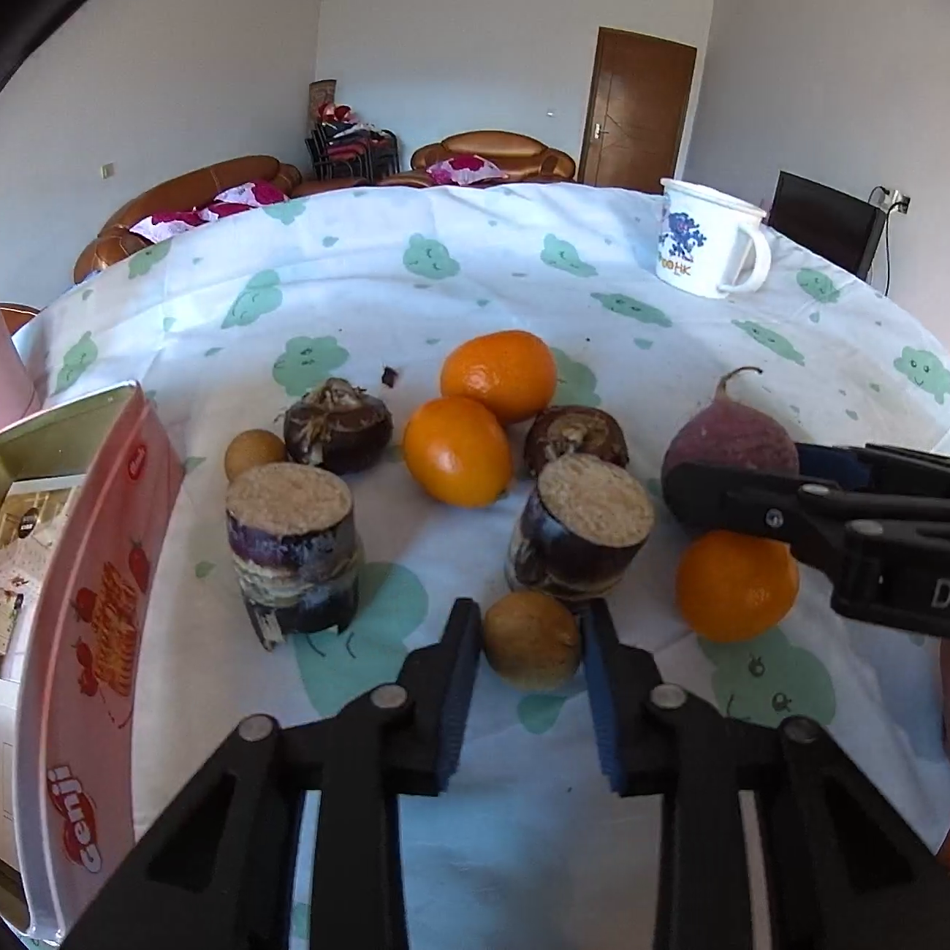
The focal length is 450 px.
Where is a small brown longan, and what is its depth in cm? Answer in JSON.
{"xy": [533, 640], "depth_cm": 10.4}
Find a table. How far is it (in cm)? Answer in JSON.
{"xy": [469, 256], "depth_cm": 33.7}
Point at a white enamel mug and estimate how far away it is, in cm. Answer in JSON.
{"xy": [711, 238], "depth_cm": 30.6}
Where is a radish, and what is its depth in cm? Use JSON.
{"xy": [726, 438], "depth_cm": 12.9}
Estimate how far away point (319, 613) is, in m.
0.109
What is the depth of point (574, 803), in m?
0.093
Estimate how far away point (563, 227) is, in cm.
36.3
